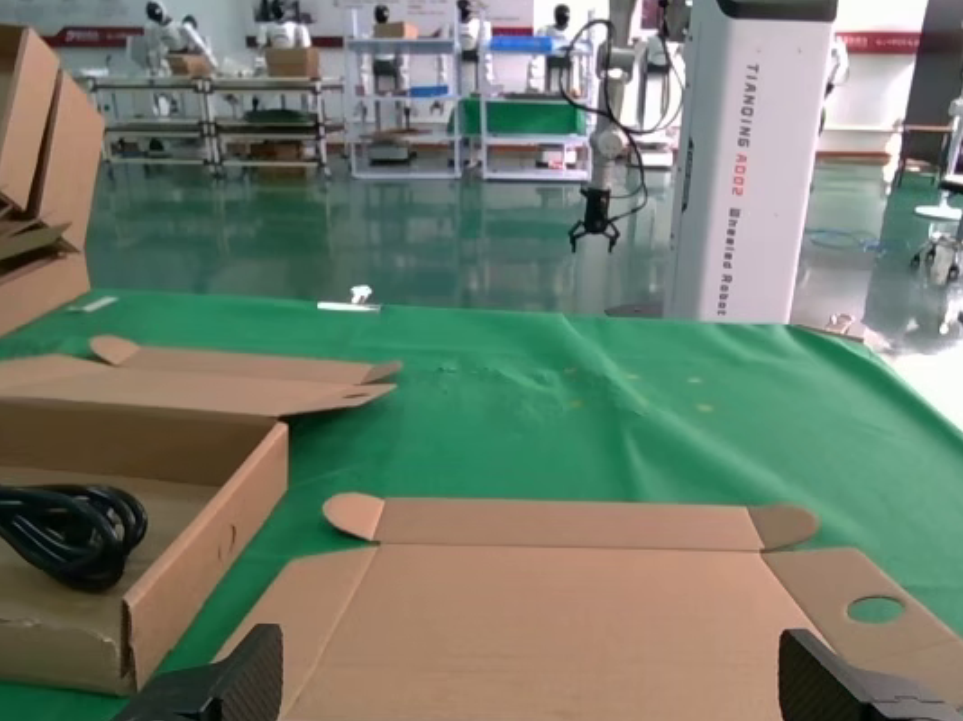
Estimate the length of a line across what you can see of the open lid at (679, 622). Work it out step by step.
True size ≈ 36.2 cm
Edges: (251, 609), (954, 631)
Apparent size = sqrt((954 - 251)^2 + (631 - 609)^2) = 703 px
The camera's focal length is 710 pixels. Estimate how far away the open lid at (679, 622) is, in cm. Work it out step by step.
Distance from the camera = focal length * true size / apparent size = 710 * 36.2 / 703 = 36.6 cm
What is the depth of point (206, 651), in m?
0.351
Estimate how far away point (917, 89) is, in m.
5.110
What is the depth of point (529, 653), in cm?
31.7
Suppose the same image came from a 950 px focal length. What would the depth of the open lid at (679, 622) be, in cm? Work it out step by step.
Distance from the camera = focal length * true size / apparent size = 950 * 36.2 / 703 = 48.9 cm
